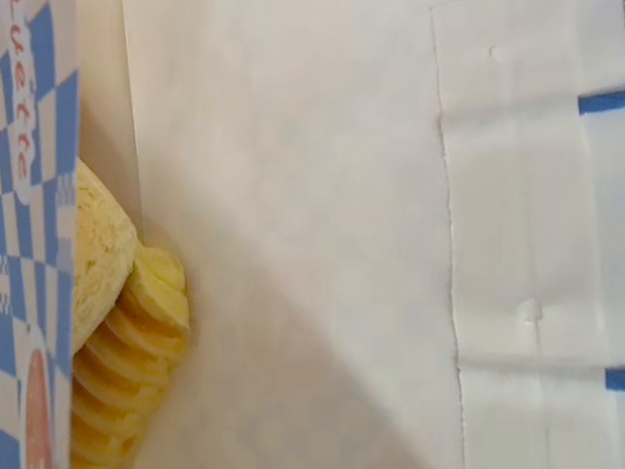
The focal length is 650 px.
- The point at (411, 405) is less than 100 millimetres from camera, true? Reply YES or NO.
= NO
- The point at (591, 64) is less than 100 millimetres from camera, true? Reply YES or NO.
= NO
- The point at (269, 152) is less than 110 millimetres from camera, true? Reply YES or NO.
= NO
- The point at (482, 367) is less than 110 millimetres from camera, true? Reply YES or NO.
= NO
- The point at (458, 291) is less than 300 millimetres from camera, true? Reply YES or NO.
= YES
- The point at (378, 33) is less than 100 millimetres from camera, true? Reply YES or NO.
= NO
